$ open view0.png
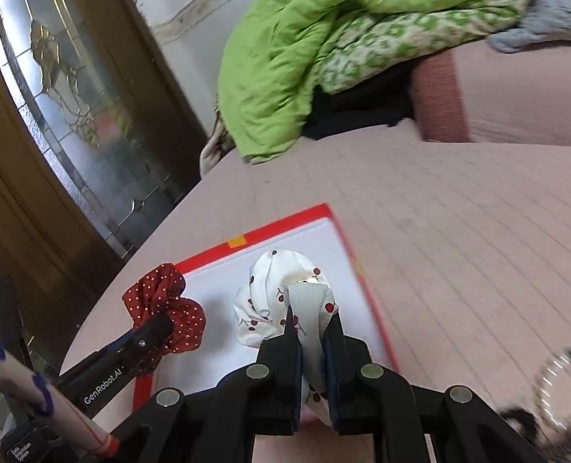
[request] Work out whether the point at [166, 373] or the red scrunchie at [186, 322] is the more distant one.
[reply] Looks like the point at [166, 373].
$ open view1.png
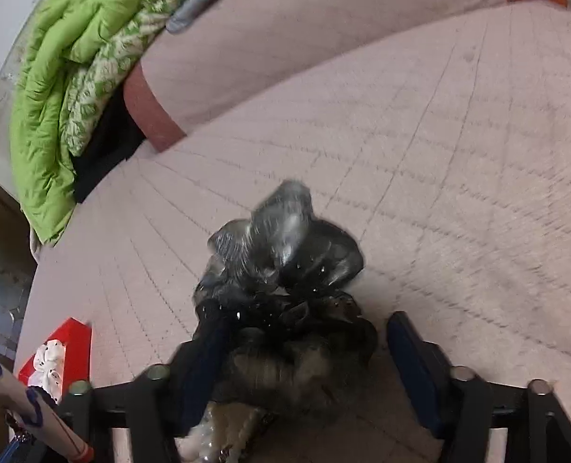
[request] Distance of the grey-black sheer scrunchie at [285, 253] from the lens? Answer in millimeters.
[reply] Approximately 118 millimeters.
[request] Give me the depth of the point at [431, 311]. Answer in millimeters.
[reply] Roughly 118 millimeters.
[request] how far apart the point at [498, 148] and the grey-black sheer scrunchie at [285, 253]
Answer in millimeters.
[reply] 149 millimeters or so.
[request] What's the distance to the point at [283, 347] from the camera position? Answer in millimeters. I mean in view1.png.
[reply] Maybe 108 millimeters.
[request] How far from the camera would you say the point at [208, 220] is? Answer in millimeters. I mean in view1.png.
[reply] Maybe 249 millimeters.
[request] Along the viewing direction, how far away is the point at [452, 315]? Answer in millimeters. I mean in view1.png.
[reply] Close to 111 millimeters.
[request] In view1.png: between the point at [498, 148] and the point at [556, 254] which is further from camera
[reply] The point at [498, 148] is the farther one.
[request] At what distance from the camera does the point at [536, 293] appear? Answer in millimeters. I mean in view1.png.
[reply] Looks like 91 millimeters.
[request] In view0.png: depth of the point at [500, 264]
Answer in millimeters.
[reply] Approximately 225 millimeters.
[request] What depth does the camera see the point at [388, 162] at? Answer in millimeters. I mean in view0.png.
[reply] It's about 452 millimeters away.
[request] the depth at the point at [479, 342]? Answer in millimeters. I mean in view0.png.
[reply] Roughly 184 millimeters.
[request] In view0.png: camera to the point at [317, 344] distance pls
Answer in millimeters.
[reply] It's roughly 102 millimeters from the lens.
